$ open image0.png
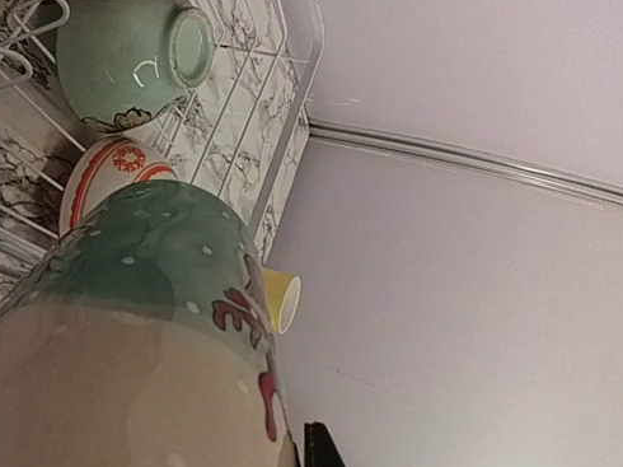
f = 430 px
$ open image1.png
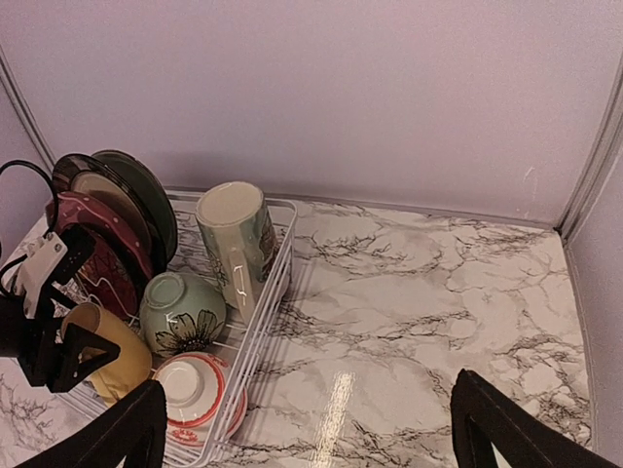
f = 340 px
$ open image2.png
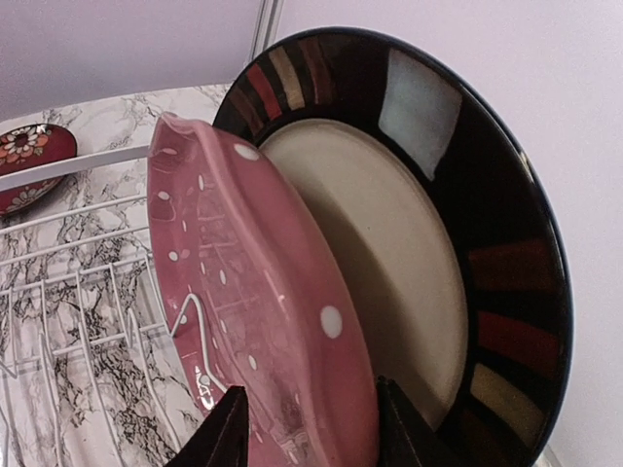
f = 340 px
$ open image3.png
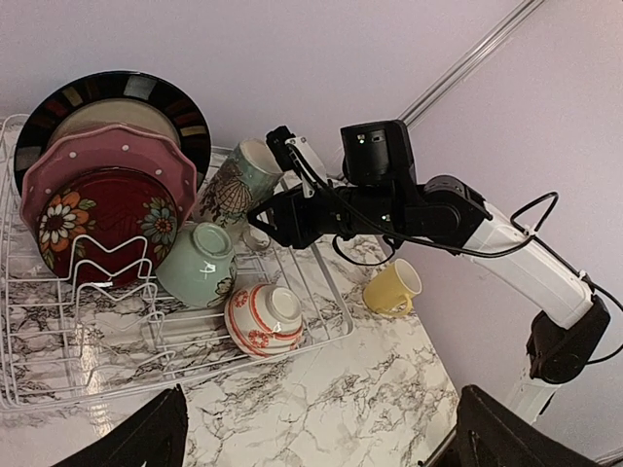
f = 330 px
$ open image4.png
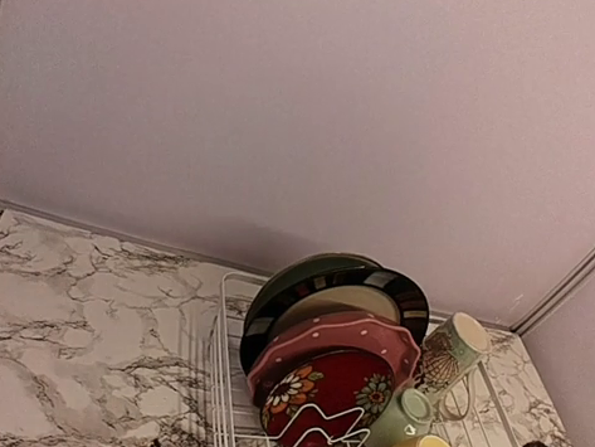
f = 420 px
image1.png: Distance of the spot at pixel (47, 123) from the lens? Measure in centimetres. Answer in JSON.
{"result_cm": 64.2}
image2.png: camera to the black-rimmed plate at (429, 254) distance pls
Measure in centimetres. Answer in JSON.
{"result_cm": 9.3}
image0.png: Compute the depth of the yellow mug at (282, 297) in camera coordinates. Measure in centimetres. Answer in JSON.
{"result_cm": 53.6}
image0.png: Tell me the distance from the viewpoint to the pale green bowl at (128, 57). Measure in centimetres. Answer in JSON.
{"result_cm": 21.8}
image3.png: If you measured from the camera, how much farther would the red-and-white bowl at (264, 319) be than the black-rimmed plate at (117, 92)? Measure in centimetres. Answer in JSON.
{"result_cm": 13.6}
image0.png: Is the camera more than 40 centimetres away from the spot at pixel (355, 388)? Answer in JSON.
{"result": true}
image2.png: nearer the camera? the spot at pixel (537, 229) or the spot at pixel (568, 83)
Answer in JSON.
{"result": "spot at pixel (537, 229)"}
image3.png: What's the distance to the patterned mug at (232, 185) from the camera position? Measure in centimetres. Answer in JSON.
{"result_cm": 43.0}
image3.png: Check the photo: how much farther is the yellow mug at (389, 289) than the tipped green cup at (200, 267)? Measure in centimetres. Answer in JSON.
{"result_cm": 24.1}
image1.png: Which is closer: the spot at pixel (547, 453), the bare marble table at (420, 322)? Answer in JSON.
{"result": "spot at pixel (547, 453)"}
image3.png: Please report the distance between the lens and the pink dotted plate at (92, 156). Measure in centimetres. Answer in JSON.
{"result_cm": 24.2}
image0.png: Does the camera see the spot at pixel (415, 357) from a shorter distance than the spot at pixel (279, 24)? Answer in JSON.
{"result": false}
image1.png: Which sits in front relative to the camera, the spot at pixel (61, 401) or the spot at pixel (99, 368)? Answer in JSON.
{"result": "spot at pixel (99, 368)"}
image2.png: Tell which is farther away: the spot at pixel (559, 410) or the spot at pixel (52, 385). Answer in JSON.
{"result": "spot at pixel (52, 385)"}
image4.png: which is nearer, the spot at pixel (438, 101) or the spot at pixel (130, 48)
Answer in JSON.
{"result": "spot at pixel (130, 48)"}
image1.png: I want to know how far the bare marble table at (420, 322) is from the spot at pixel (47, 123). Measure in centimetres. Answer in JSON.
{"result_cm": 91.1}
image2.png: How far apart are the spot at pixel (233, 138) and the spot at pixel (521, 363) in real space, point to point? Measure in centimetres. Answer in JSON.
{"result_cm": 9.1}
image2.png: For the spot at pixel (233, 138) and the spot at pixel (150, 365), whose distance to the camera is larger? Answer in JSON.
{"result": "spot at pixel (150, 365)"}
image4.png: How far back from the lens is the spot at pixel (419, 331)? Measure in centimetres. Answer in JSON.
{"result_cm": 48.4}
